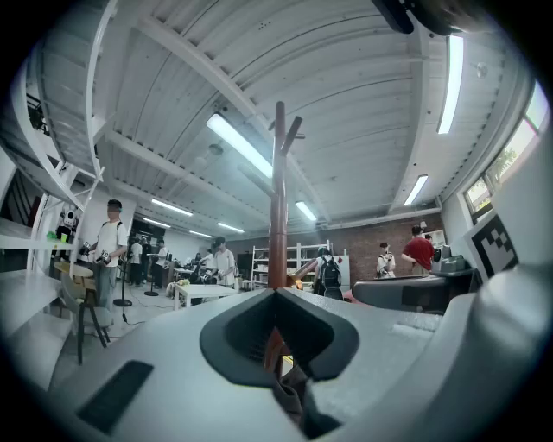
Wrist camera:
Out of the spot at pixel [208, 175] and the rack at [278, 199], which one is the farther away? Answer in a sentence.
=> Between the rack at [278, 199] and the spot at pixel [208, 175], the one that lies farther from the camera is the spot at pixel [208, 175].
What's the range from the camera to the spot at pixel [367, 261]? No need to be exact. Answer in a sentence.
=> The spot at pixel [367, 261] has a depth from the camera of 345 cm.
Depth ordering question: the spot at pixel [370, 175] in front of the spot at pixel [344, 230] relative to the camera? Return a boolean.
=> true
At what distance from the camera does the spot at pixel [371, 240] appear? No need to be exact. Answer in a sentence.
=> Along the camera's viewing axis, the spot at pixel [371, 240] is 357 cm out.
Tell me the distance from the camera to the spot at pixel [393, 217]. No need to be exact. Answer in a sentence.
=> The spot at pixel [393, 217] has a depth from the camera of 331 cm.
